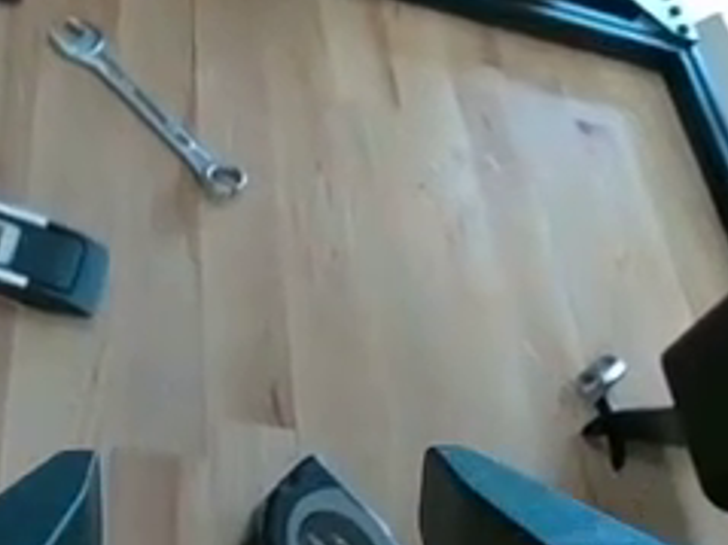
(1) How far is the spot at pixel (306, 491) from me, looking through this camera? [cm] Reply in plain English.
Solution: In this image, the depth of the spot at pixel (306, 491) is roughly 39.2 centimetres.
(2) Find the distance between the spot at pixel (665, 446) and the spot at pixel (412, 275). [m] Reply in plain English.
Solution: Between the spot at pixel (665, 446) and the spot at pixel (412, 275), the distance is 0.157 metres.
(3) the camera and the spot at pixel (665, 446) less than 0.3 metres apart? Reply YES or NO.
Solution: NO
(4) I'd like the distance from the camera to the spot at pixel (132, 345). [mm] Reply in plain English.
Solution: The spot at pixel (132, 345) sits 432 millimetres from the camera.
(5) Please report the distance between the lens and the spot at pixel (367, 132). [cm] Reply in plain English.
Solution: From where the picture was taken, the spot at pixel (367, 132) is about 59.2 centimetres away.
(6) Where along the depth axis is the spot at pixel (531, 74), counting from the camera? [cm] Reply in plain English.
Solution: Relative to the camera, the spot at pixel (531, 74) sits at a depth of 70.3 centimetres.
